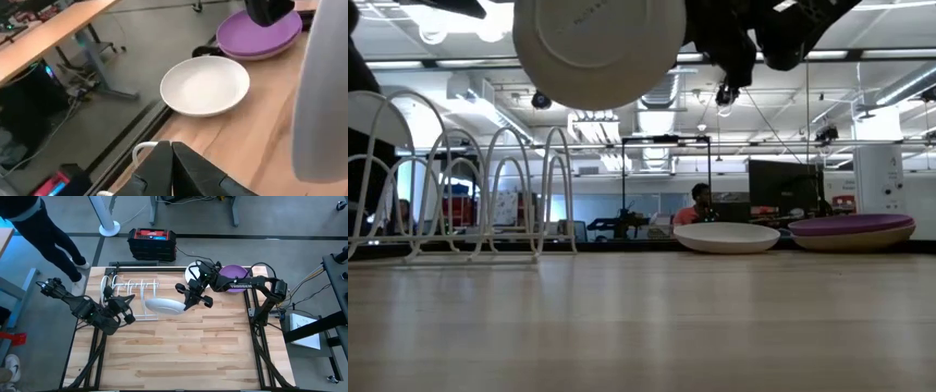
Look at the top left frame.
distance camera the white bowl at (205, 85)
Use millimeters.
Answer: 643mm
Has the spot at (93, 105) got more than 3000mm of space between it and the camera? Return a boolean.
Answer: false
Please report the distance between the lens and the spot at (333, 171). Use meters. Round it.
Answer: 0.14m
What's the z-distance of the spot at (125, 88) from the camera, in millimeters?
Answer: 2447mm
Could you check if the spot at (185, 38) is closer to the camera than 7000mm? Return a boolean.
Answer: true
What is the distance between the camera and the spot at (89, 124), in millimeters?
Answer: 2258mm
